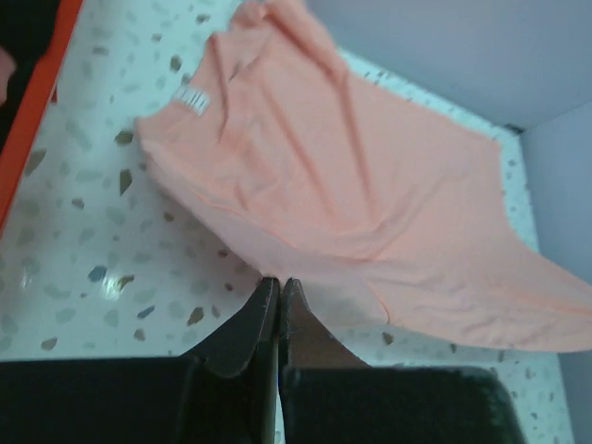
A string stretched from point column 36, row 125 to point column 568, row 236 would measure 0.870 m.
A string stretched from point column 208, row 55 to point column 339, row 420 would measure 0.471 m.
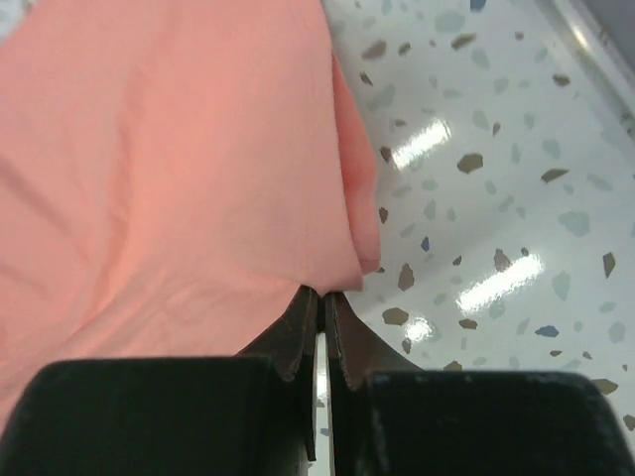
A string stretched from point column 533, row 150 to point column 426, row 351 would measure 0.176 m.
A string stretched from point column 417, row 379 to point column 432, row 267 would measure 0.290 m.
